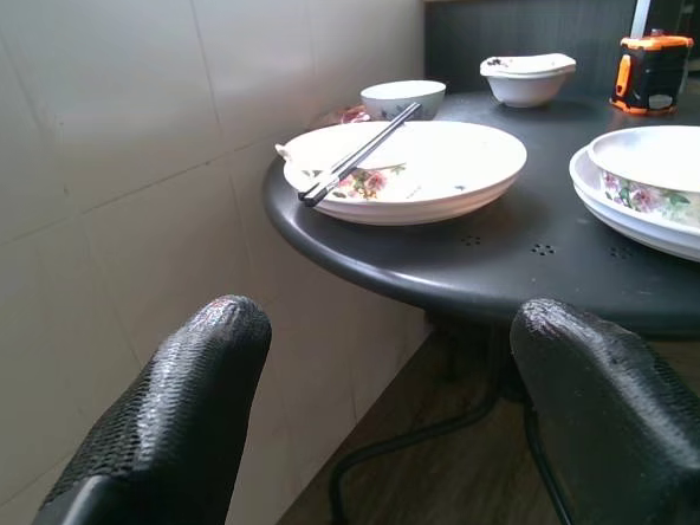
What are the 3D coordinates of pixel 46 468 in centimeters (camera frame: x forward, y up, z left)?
(47.1, -20.0, 29.4)

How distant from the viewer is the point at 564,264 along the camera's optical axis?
314mm

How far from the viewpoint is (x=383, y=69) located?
81.0 cm

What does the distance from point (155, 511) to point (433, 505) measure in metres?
0.891

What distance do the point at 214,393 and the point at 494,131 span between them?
44.5cm

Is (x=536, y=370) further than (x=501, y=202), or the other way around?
(x=501, y=202)

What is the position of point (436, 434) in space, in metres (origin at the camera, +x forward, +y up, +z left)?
(0.743, -0.267, -0.135)

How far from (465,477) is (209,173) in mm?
695

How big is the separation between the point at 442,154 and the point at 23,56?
0.364m

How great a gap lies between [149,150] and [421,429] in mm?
557

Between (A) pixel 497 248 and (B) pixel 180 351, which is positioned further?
(A) pixel 497 248

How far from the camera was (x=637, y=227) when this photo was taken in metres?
0.294

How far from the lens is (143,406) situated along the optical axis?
64mm

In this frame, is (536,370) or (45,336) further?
(45,336)

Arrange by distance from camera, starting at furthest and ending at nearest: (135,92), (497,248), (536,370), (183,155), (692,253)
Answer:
1. (183,155)
2. (135,92)
3. (497,248)
4. (692,253)
5. (536,370)

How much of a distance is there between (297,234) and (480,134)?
0.213m

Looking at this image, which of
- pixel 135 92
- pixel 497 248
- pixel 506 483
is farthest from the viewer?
pixel 506 483

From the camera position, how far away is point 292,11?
604 mm

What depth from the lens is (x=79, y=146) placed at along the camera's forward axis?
16.83 inches

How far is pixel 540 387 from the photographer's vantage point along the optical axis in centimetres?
9.1

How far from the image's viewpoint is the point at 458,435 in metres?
0.939

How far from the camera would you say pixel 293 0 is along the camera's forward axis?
602 millimetres

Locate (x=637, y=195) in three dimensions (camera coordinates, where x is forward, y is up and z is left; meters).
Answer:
(0.289, 0.041, -0.176)
